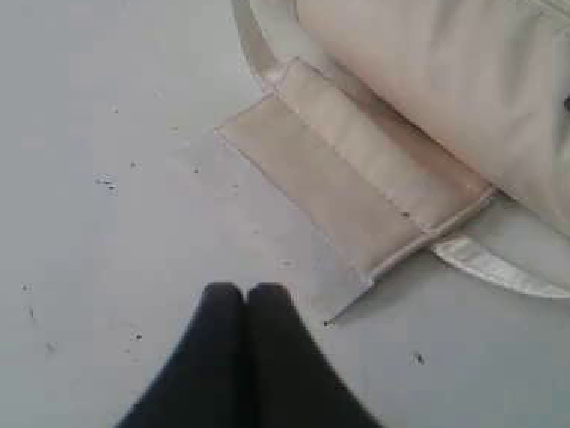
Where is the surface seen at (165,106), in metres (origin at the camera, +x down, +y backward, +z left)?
(-0.051, -0.344, 0.056)

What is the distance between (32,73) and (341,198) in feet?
0.548

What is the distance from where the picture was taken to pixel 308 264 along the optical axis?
11.32 inches

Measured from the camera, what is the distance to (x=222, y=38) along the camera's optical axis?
1.256 feet

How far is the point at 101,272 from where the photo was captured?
10.97 inches

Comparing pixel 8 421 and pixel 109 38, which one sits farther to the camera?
pixel 109 38

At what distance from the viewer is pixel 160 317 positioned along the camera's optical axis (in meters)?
0.268

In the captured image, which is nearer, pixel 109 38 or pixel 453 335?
pixel 453 335

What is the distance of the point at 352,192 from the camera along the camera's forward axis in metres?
0.309

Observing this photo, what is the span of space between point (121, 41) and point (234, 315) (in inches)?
11.87

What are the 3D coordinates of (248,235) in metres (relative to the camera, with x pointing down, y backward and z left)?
(0.009, -0.295, 0.015)

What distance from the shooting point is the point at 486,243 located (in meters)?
0.295

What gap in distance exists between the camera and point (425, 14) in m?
0.306

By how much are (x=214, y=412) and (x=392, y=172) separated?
23.7 cm

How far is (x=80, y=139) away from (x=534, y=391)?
0.676 feet

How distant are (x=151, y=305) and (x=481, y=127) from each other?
0.142 meters

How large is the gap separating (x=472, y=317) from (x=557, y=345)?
2.8 cm

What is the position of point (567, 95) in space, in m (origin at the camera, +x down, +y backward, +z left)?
(-0.043, -0.271, -0.101)

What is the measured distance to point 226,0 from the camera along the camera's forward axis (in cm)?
40.7

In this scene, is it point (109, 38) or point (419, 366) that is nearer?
point (419, 366)

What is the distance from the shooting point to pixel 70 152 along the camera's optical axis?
320 millimetres
